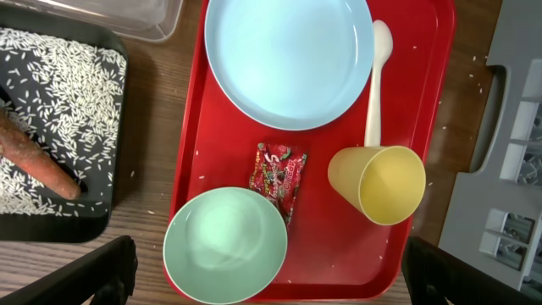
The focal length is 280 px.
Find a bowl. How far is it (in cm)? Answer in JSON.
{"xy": [224, 240], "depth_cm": 30.8}
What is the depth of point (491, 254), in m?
0.34
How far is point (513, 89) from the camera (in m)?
0.34
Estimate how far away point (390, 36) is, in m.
0.33
